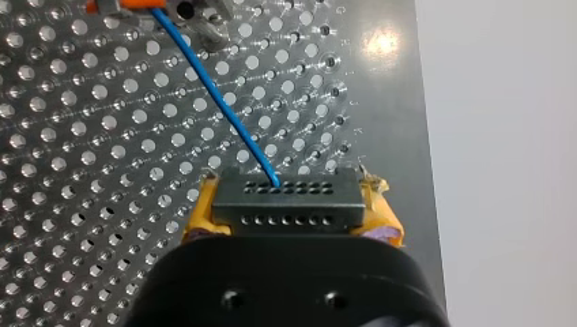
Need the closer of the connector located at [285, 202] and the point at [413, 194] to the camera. The connector located at [285, 202]
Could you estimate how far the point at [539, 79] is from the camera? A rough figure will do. 34 cm
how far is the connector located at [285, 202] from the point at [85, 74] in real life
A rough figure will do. 21 cm
